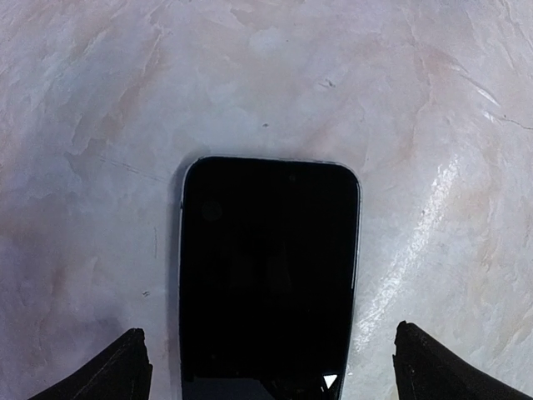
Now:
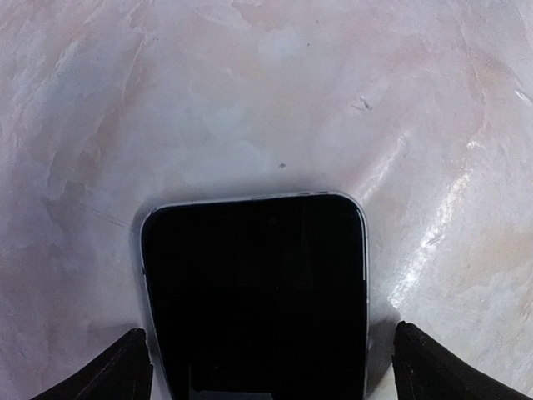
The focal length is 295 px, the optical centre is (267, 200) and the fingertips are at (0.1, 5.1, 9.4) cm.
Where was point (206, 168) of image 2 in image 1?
[207, 127]
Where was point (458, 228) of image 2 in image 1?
[411, 179]
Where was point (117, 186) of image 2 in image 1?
[135, 141]
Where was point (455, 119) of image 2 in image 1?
[404, 96]
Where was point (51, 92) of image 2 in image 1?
[80, 70]
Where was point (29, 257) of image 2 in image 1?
[47, 205]
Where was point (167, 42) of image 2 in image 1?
[180, 36]
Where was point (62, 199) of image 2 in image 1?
[84, 153]
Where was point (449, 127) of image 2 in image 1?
[399, 101]
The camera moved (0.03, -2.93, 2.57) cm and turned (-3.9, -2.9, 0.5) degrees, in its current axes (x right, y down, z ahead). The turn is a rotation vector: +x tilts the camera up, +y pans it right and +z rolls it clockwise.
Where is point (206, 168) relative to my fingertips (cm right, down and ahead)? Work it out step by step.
Same point in image 1: (207, 127)
Lens distortion: small
With the camera's turn undone = (207, 127) rotated by (3.9, 2.9, -0.5) degrees = (221, 107)
Parallax in y = 107 − 168 = -61 px
Pixels from centre = 107 − 200 = -93 px
Depth = (focal length × move down − pixels from centre × move ahead) ÷ parallax = (295 × (-2.93) − (-93) × 2.57) ÷ (-61) = (-864.35 − (-239.01)) ÷ (-61) = -625.34 ÷ (-61) = 10.3 cm
Right of the camera = (x − centre x) × depth ÷ focal length = (206 − 267) × 10.3 ÷ 295 = -2.1 cm
Down from the camera = (y − centre y) × depth ÷ focal length = (168 − 200) × 10.3 ÷ 295 = -1.1 cm
Offset = (right, down, depth) − fingertips = (-2.1, -1.1, 10.3) − (0.1, 5.1, 9.4) = (-2.2, -6.2, 0.9) cm
Between the fingers? no
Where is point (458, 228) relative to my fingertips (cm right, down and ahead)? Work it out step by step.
Same point in image 1: (411, 179)
Lens distortion: too large to triangulate
Depth ≈ 9.5 cm
Right of the camera ≈ 7.3 cm
Down from the camera ≈ 1.1 cm
Offset = (right, down, depth) − fingertips = (7.3, 1.1, 9.5) − (0.1, 5.1, 9.4) = (7.2, -4.0, 0.1) cm
Between the fingers? no
